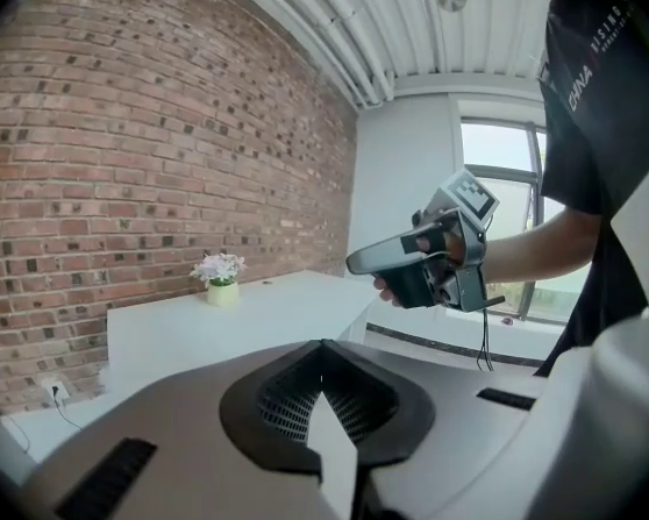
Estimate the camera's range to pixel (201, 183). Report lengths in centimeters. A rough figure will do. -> That's 64 centimeters.
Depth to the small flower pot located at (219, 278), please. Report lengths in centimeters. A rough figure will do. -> Roughly 55 centimeters.
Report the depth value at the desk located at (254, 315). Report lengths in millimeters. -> About 591 millimeters.
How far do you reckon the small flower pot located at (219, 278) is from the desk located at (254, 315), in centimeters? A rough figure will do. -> It comes to 18 centimeters.
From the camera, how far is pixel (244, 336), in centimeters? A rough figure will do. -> Approximately 46 centimeters.
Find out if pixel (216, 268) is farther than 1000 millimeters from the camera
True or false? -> false
